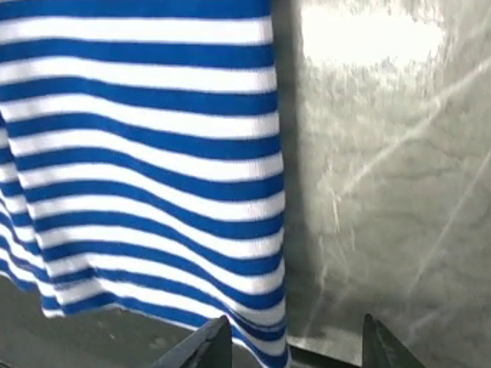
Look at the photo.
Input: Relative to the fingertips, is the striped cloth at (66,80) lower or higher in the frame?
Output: higher
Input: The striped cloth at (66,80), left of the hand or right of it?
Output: left
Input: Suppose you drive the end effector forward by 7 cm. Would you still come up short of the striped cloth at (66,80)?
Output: no
